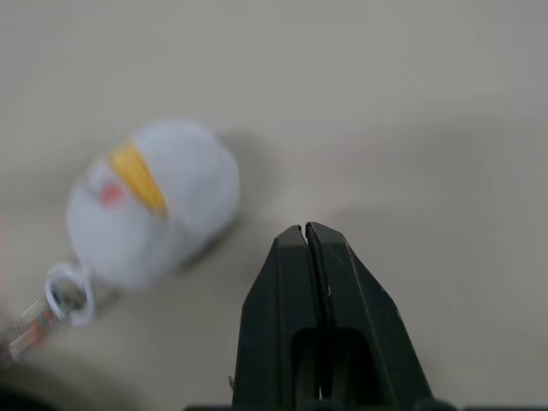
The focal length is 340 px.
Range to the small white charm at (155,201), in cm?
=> 10.9
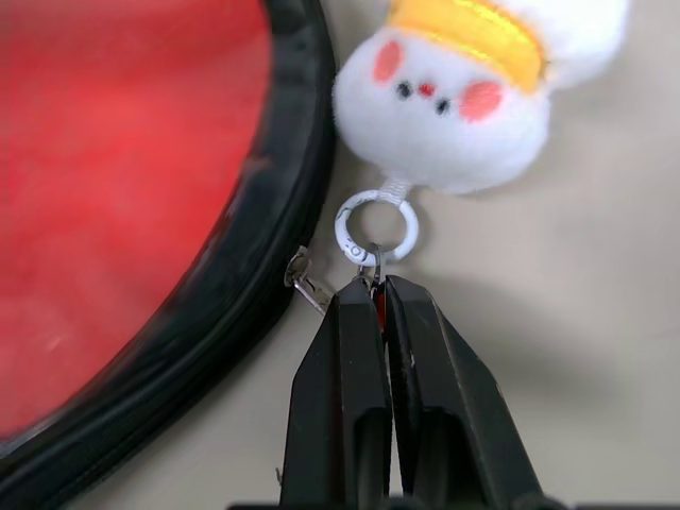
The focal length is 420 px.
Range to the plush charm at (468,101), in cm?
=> 9.0
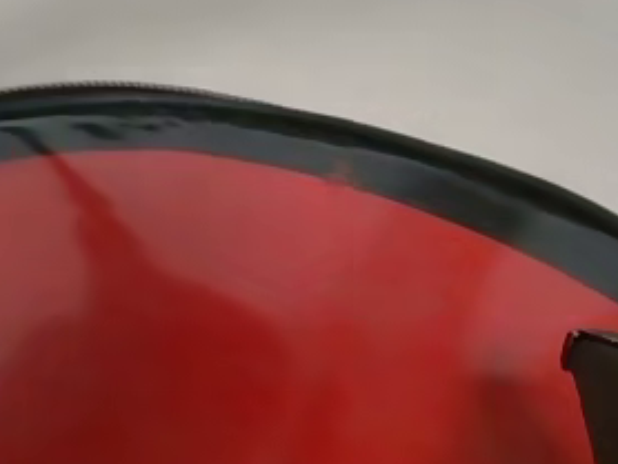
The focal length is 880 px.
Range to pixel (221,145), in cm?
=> 15.2
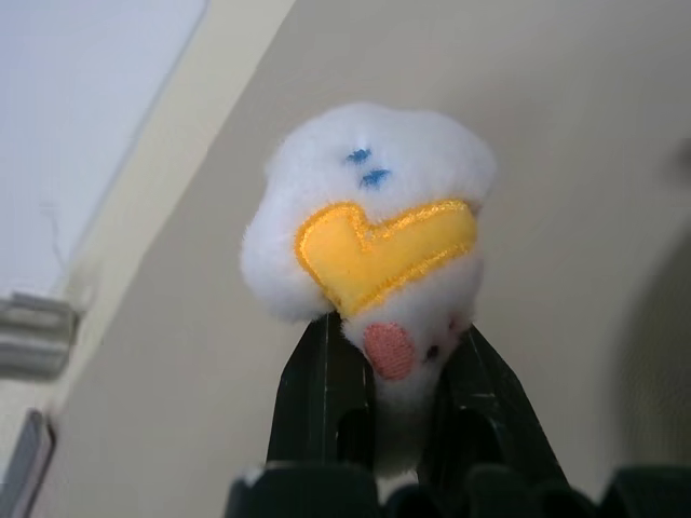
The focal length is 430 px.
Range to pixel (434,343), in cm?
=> 6.6
